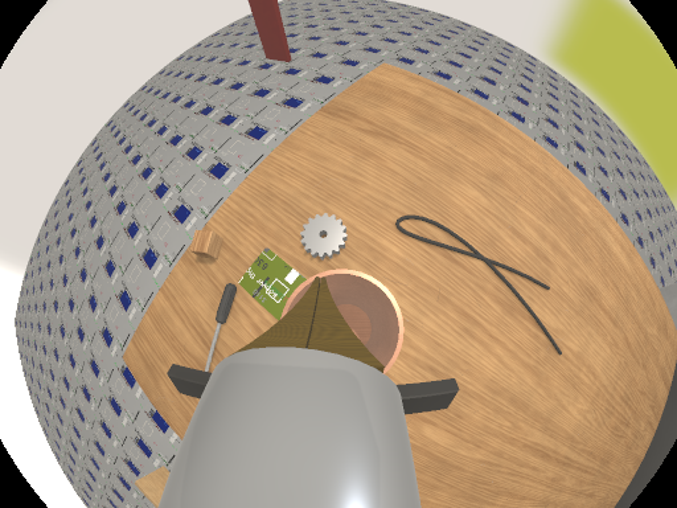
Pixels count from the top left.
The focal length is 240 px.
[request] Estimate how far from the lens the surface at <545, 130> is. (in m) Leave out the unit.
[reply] 1.359
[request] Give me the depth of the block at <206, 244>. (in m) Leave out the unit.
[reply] 0.247
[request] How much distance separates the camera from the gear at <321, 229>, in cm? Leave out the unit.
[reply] 25.8
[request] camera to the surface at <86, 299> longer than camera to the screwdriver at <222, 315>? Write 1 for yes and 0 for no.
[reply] 1
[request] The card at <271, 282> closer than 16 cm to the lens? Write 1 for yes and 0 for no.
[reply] 0
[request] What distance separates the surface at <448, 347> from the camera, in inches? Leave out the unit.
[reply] 8.7
